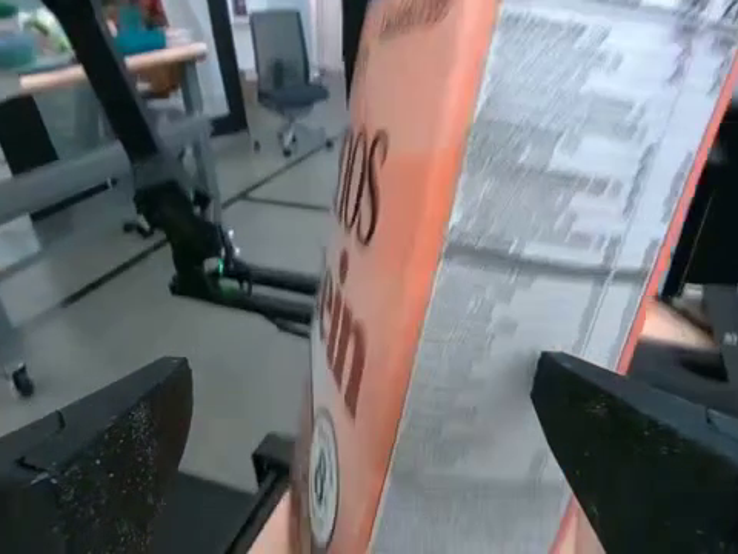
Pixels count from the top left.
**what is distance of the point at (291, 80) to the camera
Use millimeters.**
approx. 3987mm

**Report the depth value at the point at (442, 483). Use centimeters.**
approx. 12.7cm

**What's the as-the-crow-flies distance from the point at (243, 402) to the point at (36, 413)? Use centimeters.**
approx. 68.8cm

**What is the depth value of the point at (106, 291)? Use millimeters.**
approx. 2179mm

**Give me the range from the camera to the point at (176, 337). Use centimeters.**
approx. 188.3cm

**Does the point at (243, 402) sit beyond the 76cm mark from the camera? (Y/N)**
Y

